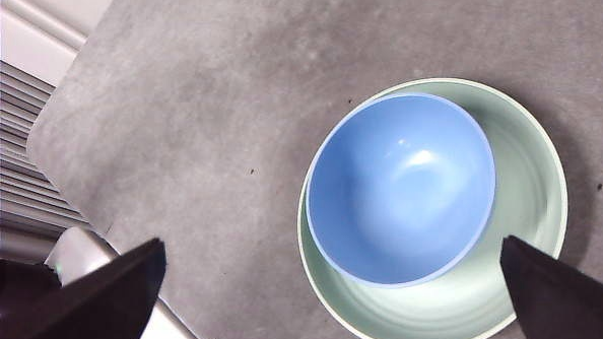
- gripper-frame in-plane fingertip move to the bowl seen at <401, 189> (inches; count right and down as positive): 2.1, 3.8
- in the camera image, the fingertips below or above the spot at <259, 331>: above
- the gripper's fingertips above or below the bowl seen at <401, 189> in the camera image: below
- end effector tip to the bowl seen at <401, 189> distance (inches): 9.7
